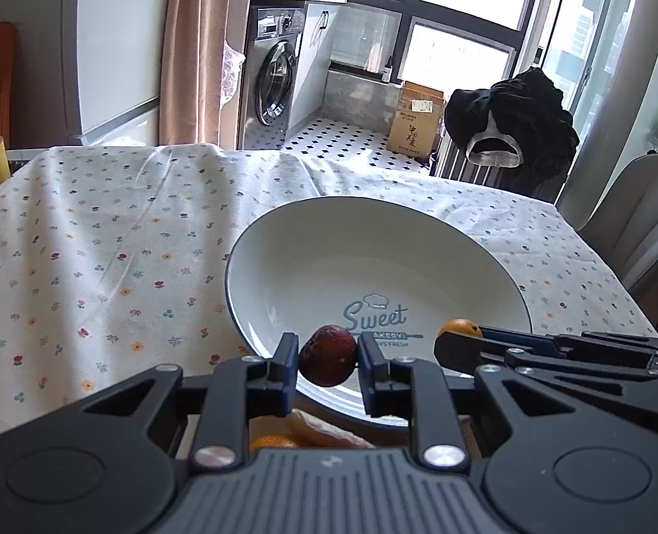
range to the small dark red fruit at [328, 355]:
0.132 m.
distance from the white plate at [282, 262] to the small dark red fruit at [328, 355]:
0.154 m.
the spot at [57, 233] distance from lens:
0.260 m.
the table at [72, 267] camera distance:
0.240 m.
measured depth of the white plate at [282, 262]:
0.278 m.
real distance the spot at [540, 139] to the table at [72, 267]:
1.189 m.
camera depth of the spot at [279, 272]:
0.273 m.
